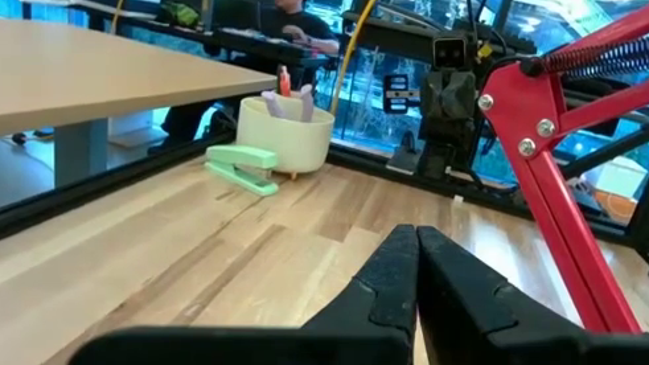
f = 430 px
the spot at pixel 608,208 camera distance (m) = 0.78
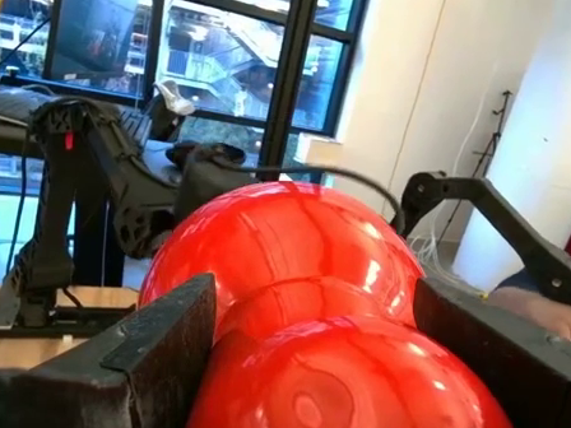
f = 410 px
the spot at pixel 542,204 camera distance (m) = 2.30
